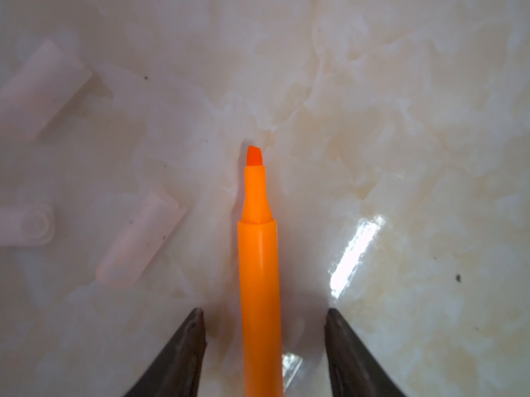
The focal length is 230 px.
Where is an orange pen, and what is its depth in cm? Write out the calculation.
Location: (257, 227)
Endpoints: (239, 272), (278, 270)
Size in pixels = sqrt((278 - 239)^2 + (272 - 270)^2) = 39 px
True size: about 1.5 cm
Depth = focal length * true size / size in pixels = 230 * 1.5 / 39 = 8.8 cm
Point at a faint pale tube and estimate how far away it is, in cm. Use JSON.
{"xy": [20, 226], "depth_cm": 9.7}
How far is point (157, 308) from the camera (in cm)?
9.9
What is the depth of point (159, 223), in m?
0.097
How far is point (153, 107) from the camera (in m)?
0.094
